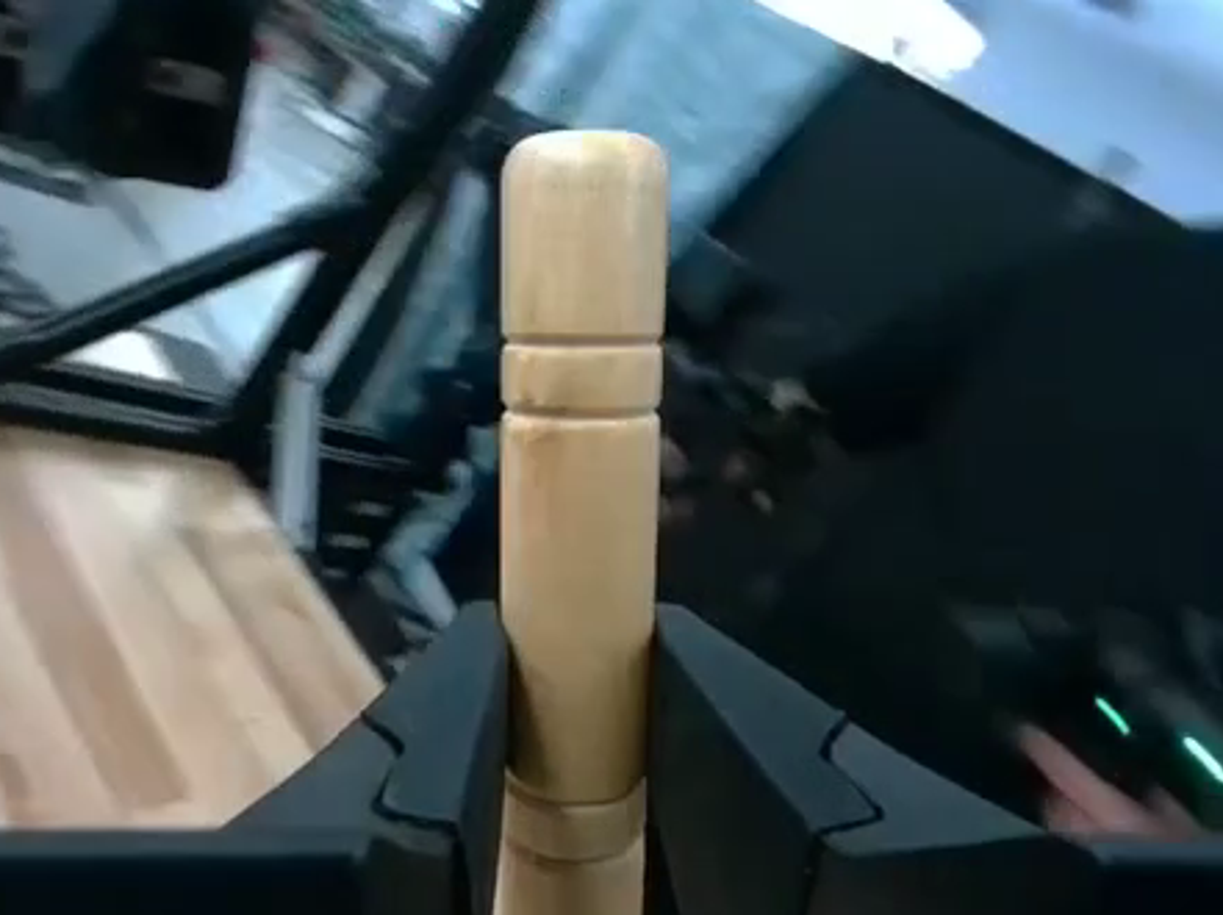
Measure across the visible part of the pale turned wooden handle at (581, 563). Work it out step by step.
Physical size ≈ 1.6 cm
Edge pixels: (500, 563), (655, 564)
Apparent size = sqrt((655 - 500)^2 + (564 - 563)^2) = 155 px
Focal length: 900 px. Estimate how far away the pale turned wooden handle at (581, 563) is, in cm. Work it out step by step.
Distance from the camera = focal length * physical size / apparent size = 900 * 1.6 / 155 = 9.3 cm
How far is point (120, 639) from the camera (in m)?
0.515
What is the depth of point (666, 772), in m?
0.090
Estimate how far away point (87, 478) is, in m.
0.621
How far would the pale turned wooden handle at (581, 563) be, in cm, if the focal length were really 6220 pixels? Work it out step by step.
Distance from the camera = focal length * physical size / apparent size = 6220 * 1.6 / 155 = 64.2 cm
